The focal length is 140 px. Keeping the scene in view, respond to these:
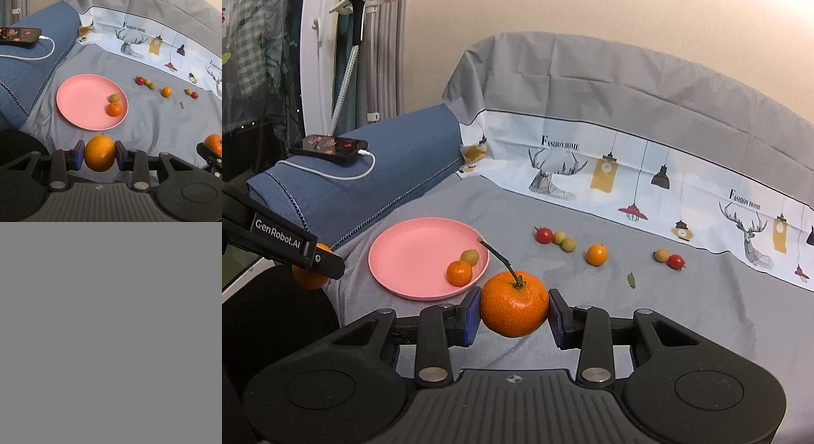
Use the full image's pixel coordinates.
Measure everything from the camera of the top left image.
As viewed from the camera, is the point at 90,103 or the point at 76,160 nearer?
the point at 76,160

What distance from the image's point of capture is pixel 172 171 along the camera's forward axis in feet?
0.232

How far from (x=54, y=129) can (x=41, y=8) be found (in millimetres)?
947

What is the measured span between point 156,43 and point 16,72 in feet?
2.259

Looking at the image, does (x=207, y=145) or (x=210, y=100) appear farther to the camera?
(x=210, y=100)

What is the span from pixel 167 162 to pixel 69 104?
324 millimetres

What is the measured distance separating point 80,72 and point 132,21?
42.3 cm

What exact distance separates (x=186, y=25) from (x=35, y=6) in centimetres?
101.3

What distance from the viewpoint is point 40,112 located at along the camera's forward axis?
0.322m

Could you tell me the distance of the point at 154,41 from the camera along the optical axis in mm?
670

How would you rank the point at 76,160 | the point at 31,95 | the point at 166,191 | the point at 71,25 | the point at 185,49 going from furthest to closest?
the point at 185,49
the point at 71,25
the point at 31,95
the point at 76,160
the point at 166,191

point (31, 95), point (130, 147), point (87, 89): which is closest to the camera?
point (31, 95)

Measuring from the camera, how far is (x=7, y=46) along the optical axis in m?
0.229

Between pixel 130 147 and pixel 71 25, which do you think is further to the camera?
pixel 71 25

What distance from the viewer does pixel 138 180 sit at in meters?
0.065

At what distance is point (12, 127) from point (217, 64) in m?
1.078

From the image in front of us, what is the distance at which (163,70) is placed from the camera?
630mm

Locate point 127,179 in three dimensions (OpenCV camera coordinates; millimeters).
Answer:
(40, 156, 299)

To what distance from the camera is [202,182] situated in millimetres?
56

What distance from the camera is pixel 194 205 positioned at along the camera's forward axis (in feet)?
0.139

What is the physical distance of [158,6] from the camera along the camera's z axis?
0.542 meters

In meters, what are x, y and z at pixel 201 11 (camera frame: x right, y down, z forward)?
(0.527, -0.557, 0.530)

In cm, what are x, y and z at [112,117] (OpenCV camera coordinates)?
(0.5, 1.7, 38.4)
